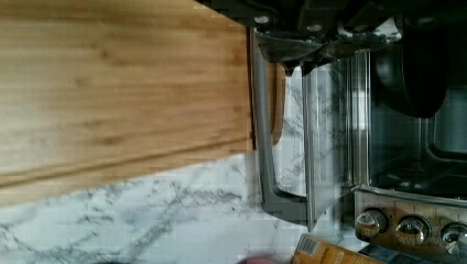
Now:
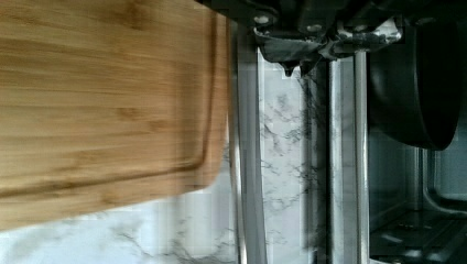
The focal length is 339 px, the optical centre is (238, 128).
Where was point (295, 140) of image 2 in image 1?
[328, 114]
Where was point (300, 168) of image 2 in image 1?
[332, 132]
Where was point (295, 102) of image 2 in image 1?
[328, 89]
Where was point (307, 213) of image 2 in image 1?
[337, 161]
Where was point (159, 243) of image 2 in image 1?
[254, 174]
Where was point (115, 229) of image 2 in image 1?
[235, 166]
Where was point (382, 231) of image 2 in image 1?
[388, 172]
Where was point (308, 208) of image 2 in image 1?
[338, 158]
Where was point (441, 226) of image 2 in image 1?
[432, 169]
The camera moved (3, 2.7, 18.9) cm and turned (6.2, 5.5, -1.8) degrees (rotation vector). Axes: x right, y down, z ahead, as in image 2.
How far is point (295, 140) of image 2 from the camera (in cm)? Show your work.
Match in image 1: (328, 114)
Lens distortion: small
Corrected for the turn = (328, 114) rotated by (-6.2, -5.5, 1.8) degrees = (294, 153)
Parallax in y = 153 - 140 = 13 px
Pixels from centre = 153 - 128 = 25 px
Depth = (focal length * move down - pixels from centre * move ahead) / parallax = (339 * 2.7 - 25 * 18.9) / 13 = (915.3 - 472.5) / 13 = 442.8 / 13 = 34.1 cm
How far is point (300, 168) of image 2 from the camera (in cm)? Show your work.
Match in image 1: (332, 132)
Lens distortion: small
Corrected for the turn = (332, 132) rotated by (-6.2, -5.5, 1.8) degrees = (298, 171)
Parallax in y = 171 - 168 = 3 px, too small to triangulate
Depth by eye: about 33.8 cm
